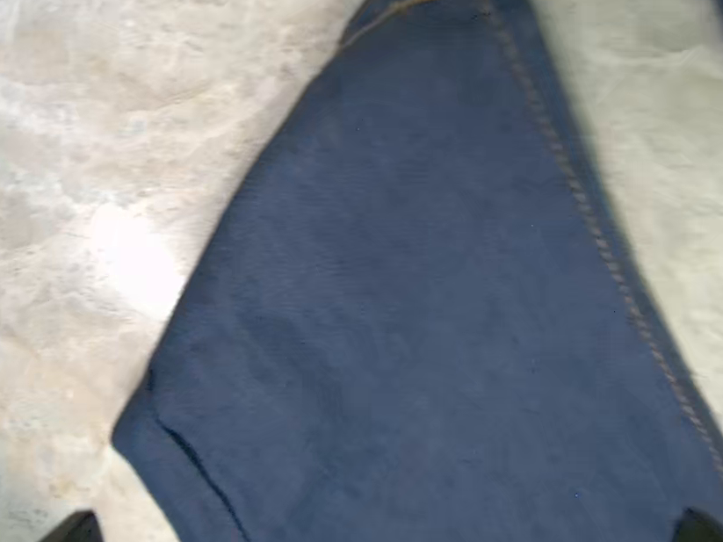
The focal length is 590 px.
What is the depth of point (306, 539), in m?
0.20
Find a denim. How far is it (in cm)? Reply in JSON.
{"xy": [420, 441], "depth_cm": 20.2}
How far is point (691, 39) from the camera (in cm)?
18.5
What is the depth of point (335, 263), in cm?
17.9
